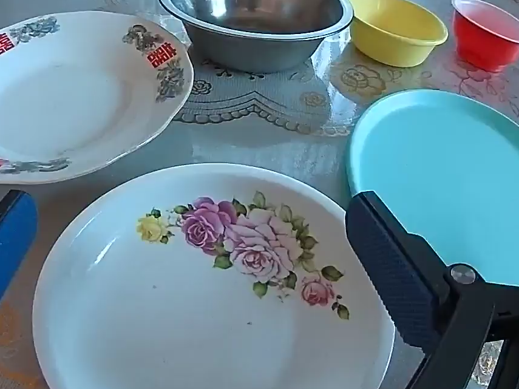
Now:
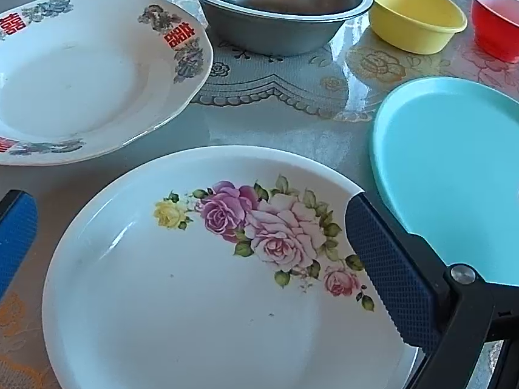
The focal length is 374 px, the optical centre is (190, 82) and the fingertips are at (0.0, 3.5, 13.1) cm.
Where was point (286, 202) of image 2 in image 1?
[263, 216]
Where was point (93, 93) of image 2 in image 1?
[79, 112]
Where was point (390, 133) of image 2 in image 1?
[368, 146]
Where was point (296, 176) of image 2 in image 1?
[273, 192]
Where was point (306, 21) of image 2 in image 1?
[284, 40]
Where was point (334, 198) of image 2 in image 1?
[310, 212]
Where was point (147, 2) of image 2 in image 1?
[131, 22]
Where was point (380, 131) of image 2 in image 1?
[358, 145]
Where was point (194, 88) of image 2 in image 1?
[175, 108]
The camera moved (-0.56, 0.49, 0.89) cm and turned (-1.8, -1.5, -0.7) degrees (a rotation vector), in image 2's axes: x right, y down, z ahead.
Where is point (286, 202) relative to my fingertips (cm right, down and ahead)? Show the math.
Match in image 1: (263, 216)
Lens distortion: too large to triangulate
Depth by eye ≈ 17.6 cm
Right of the camera ≈ 4.8 cm
Down from the camera ≈ 6.0 cm
From the fingertips = (right, down, depth) - fingertips = (4.8, 6.0, 17.6) - (0.0, 3.5, 13.1) = (4.8, 2.5, 4.5) cm
Between the fingers? no
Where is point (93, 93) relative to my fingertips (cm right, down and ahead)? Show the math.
Match in image 1: (79, 112)
Lens distortion: small
Without the rotation = (79, 112) rotated by (1.8, 1.5, 0.7) degrees = (89, 99)
Shift in y = 99 - 93 = 6 px, too small to triangulate
Depth by eye ≈ 25.2 cm
Right of the camera ≈ -6.7 cm
Down from the camera ≈ 0.7 cm
From the fingertips = (right, down, depth) - fingertips = (-6.7, 0.7, 25.2) - (0.0, 3.5, 13.1) = (-6.7, -2.8, 12.1) cm
Between the fingers? no
